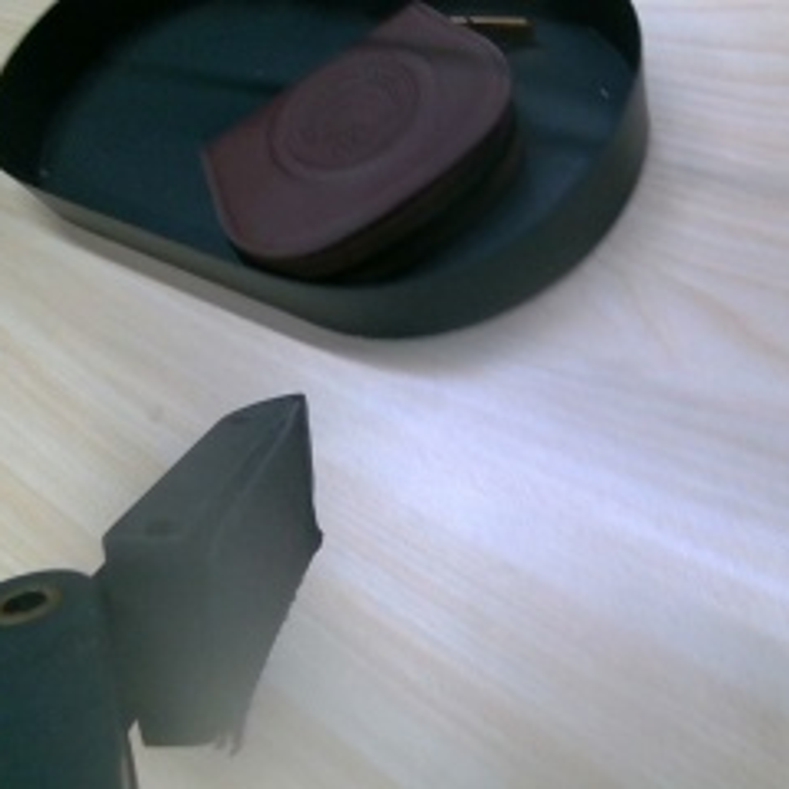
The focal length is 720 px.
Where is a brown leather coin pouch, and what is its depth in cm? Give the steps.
Location: (350, 172)
Edges: (241, 250), (506, 66)
Size in the image = sqrt((506 - 241)^2 + (250 - 66)^2) = 323 px
Physical size: about 10.3 cm
Distance = focal length * physical size / size in the image = 720 * 10.3 / 323 = 23.0 cm
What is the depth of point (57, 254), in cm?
29.5
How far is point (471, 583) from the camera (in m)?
0.187
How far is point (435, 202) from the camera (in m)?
0.221
